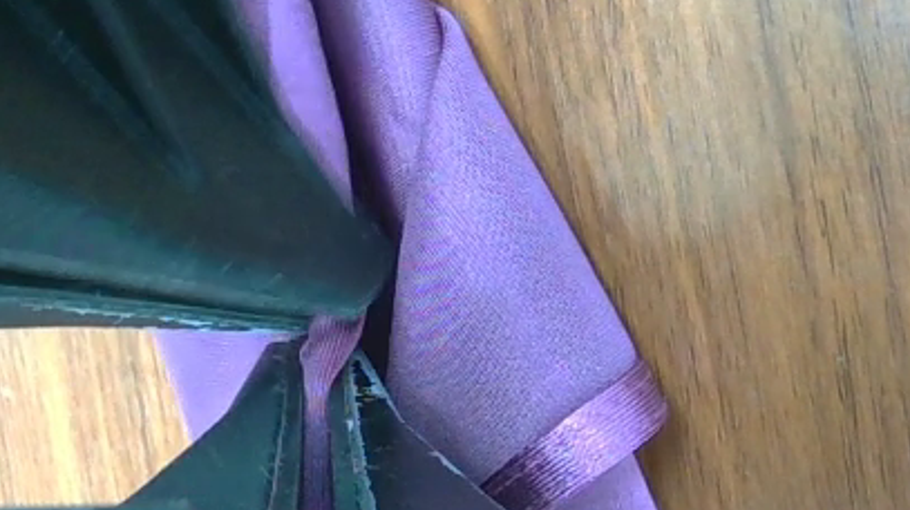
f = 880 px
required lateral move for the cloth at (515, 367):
Right.
